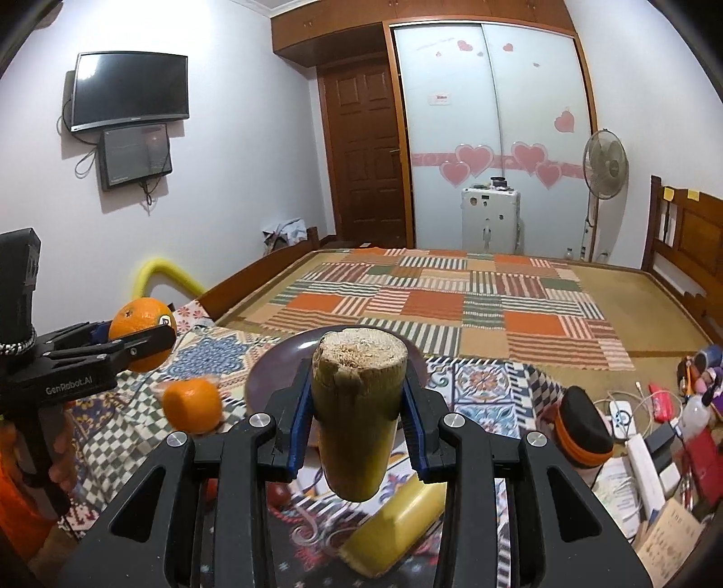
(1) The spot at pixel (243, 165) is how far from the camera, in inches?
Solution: 66.9
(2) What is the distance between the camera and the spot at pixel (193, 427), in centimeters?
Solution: 21.7
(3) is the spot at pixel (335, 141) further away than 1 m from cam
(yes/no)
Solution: yes
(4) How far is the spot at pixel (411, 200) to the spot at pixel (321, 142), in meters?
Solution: 1.330
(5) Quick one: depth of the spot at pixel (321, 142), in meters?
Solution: 2.584
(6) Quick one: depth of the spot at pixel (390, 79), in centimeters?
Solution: 205.2
